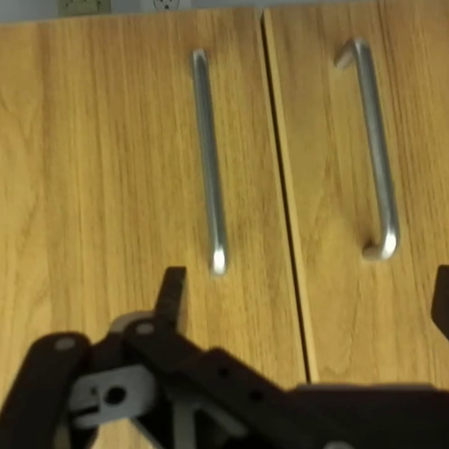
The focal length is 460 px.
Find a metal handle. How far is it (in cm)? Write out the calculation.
Pixel: (215, 216)
Endpoints: (200, 49), (220, 275)
Size in the image = √((220 - 200)² + (275 - 49)²) = 227 px
True size ≈ 10.5 cm
Depth = focal length × true size / size in the image = 460 × 10.5 / 227 = 21.3 cm
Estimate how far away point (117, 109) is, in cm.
23.4
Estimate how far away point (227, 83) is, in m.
0.239
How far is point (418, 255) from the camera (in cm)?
23.1
